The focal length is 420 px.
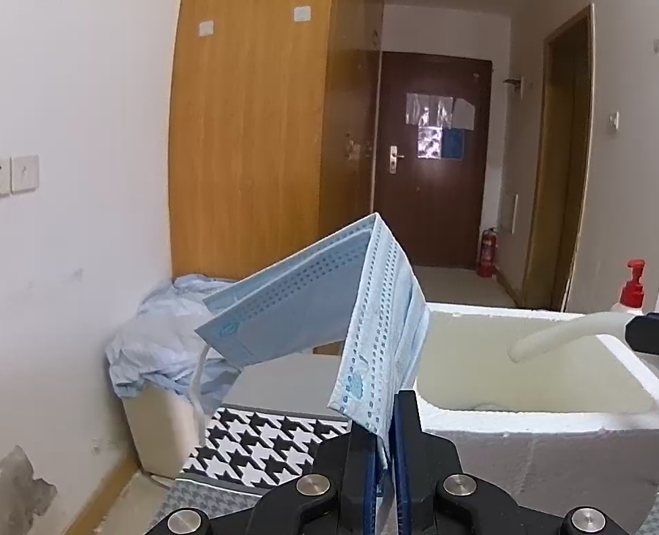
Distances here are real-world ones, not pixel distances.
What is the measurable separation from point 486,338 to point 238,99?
4.318 ft

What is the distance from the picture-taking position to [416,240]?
3.91 metres

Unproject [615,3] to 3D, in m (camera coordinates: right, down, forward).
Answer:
(1.309, -1.332, 1.351)

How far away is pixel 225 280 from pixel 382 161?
2.65 meters

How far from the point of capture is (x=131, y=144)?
1217 mm

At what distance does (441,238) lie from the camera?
3871mm

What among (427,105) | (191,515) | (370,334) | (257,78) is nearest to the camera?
(191,515)

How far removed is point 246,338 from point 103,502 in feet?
4.33

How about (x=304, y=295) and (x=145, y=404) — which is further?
(x=145, y=404)

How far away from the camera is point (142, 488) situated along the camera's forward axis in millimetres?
1177

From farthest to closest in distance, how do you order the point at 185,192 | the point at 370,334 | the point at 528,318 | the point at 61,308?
the point at 185,192 → the point at 61,308 → the point at 528,318 → the point at 370,334

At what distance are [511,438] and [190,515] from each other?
0.488ft

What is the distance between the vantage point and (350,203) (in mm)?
2305

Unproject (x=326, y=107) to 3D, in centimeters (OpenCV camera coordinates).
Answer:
(-2.1, -56.3, 139.5)

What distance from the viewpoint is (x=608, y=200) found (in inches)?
62.98

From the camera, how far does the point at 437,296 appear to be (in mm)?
3092

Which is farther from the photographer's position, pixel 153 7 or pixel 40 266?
pixel 153 7

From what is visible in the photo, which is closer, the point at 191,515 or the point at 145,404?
the point at 191,515

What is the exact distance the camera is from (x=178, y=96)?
4.569 ft

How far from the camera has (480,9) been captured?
3.18m

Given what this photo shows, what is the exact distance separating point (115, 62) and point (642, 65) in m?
1.96

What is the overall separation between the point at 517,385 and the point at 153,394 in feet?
3.48

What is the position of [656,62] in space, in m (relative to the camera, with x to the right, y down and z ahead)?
(1.242, -0.854, 1.112)
